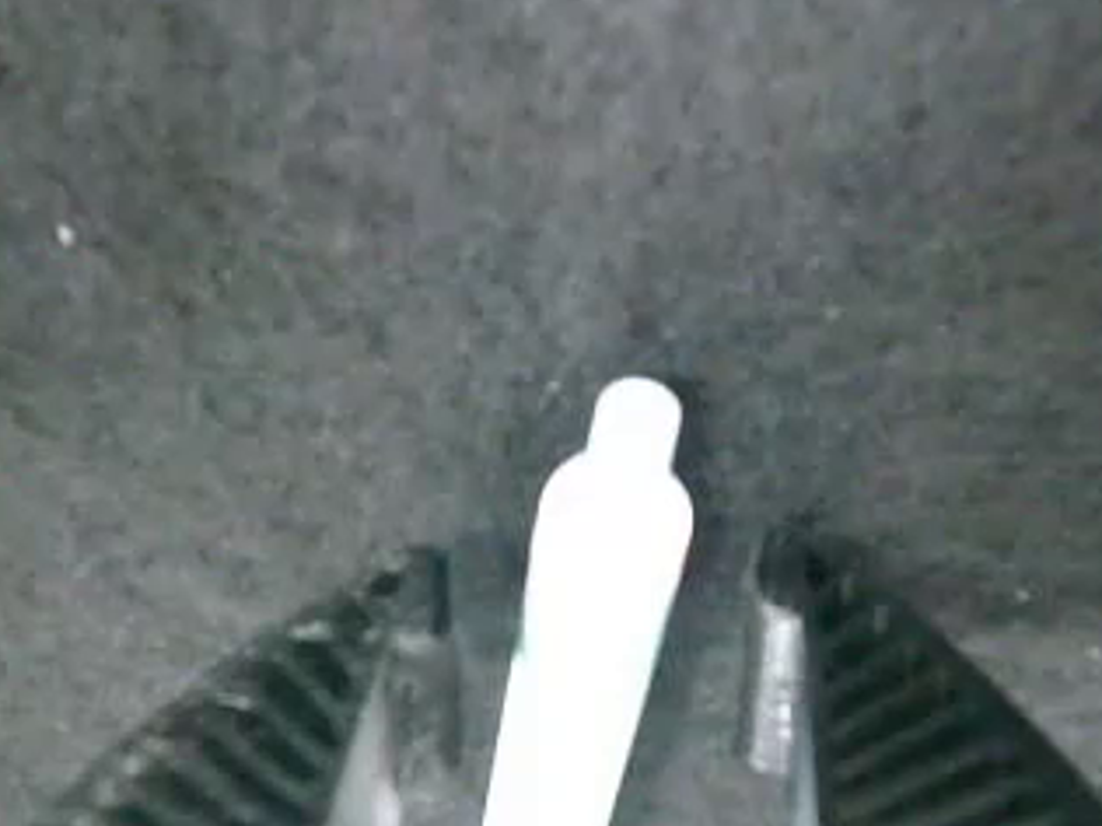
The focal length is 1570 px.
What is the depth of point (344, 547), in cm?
12.8
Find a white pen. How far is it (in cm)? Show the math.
Pixel: (561, 757)
Opposite edges: (486, 781), (612, 812)
Span in the image = sqrt((612 - 486)^2 + (812 - 781)^2) = 130 px
Physical span: about 1.1 cm
Depth = focal length * physical span / span in the image = 1570 * 1.1 / 130 = 13.3 cm
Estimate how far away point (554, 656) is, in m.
0.126
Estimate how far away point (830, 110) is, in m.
0.095
